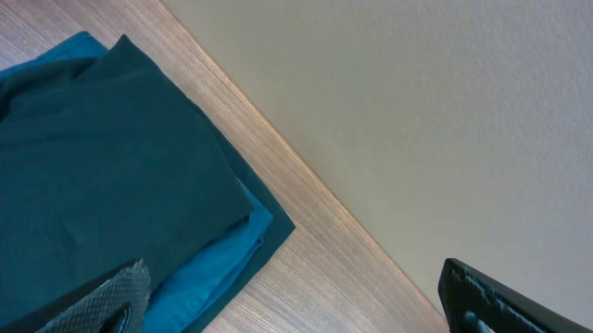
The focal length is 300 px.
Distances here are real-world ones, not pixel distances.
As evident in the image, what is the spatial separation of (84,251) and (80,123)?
0.295ft

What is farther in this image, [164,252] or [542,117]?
[542,117]

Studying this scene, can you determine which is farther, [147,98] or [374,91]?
[374,91]

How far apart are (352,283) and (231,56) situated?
0.434 m

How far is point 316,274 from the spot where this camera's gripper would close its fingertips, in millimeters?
424

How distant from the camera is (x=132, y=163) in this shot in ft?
0.745

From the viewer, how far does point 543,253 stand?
41.8 cm

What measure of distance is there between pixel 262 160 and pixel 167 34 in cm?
23.4

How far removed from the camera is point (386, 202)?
51.0 centimetres

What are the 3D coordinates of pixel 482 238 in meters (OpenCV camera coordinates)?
(0.284, 0.109, 0.456)

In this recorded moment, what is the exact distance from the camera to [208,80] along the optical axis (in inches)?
18.25

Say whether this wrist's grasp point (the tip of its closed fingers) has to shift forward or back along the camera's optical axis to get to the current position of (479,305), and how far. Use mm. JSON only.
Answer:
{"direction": "back", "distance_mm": 20}

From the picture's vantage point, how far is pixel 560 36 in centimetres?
25.2

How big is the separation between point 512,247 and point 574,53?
0.967 feet

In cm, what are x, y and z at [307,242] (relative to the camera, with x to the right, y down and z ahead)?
(1.7, 12.6, 49.9)

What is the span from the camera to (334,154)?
49.3 centimetres

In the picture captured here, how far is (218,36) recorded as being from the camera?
0.441 metres

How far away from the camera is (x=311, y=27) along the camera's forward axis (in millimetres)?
361

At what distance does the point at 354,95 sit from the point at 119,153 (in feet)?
0.930

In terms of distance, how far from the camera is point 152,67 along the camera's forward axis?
26.1 centimetres

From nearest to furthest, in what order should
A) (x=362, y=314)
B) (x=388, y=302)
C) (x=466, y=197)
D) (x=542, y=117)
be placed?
1. (x=542, y=117)
2. (x=466, y=197)
3. (x=362, y=314)
4. (x=388, y=302)

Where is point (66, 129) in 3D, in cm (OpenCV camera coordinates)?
(-16.0, -2.7, 20.7)

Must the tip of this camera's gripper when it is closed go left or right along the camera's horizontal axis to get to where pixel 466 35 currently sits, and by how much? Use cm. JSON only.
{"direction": "right", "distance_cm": 16.4}

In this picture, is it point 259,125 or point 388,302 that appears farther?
point 388,302

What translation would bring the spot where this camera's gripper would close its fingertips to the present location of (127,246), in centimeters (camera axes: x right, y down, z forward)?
(-11.9, 2.2, 11.5)

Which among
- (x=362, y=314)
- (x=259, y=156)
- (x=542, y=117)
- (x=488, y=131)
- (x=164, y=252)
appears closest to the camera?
(x=164, y=252)

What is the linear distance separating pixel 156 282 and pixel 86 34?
9.55 inches
